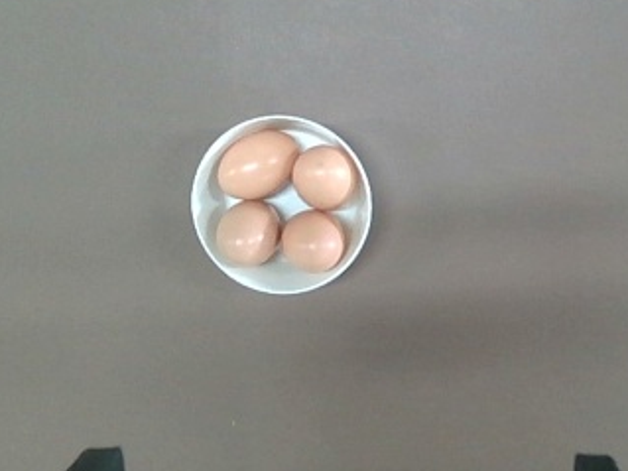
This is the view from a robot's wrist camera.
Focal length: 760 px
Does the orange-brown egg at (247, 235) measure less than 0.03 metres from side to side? nope
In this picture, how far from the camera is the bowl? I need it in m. 0.514 metres
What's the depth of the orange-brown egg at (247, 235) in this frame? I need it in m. 0.501 metres
